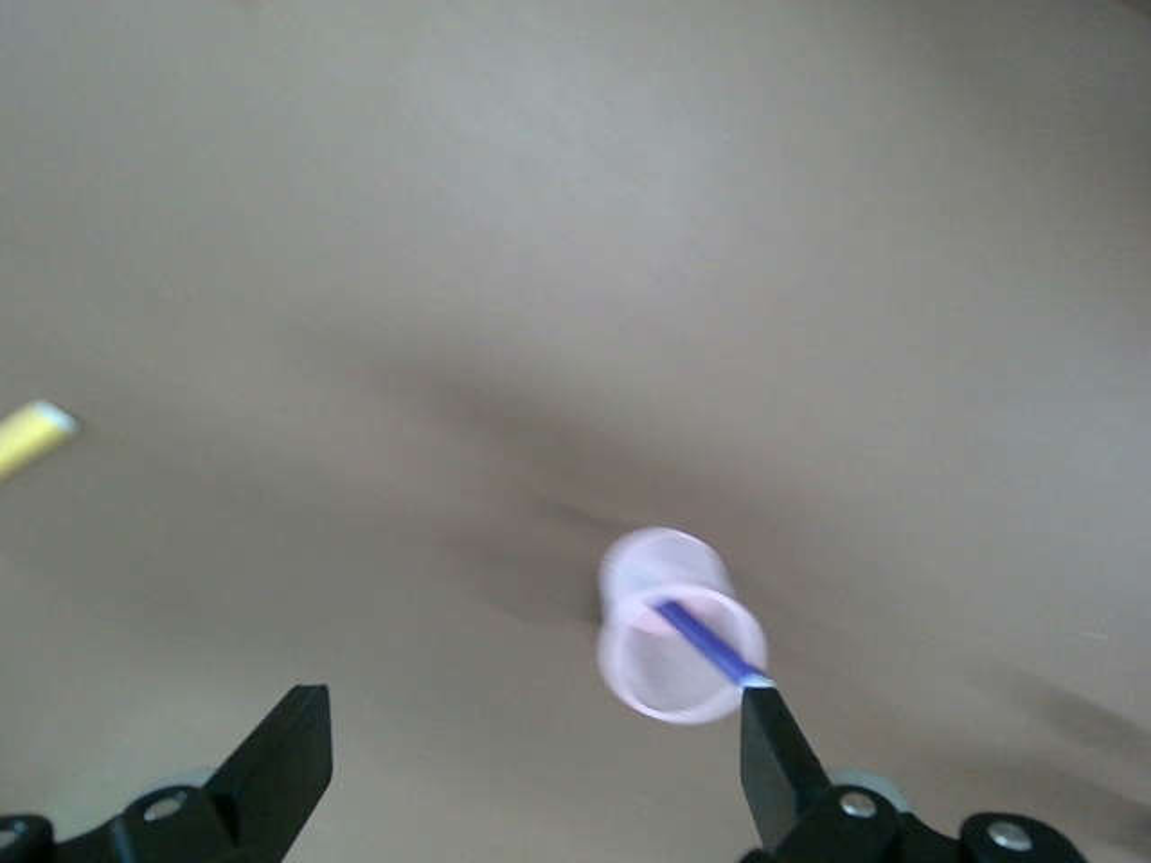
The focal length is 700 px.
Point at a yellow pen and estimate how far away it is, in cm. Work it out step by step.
Position in the image: (33, 437)
Edges: (14, 411), (42, 456)
Apparent span = √((42 - 14)² + (456 - 411)²) = 53 px
True span ≈ 3.5 cm
Distance from the camera = focal length · true span / apparent span = 700 · 3.5 / 53 = 46.2 cm
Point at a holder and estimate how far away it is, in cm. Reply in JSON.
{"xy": [675, 630], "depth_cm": 46.6}
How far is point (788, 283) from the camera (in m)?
0.452
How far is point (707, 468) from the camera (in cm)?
48.2
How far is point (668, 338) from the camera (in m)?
0.460
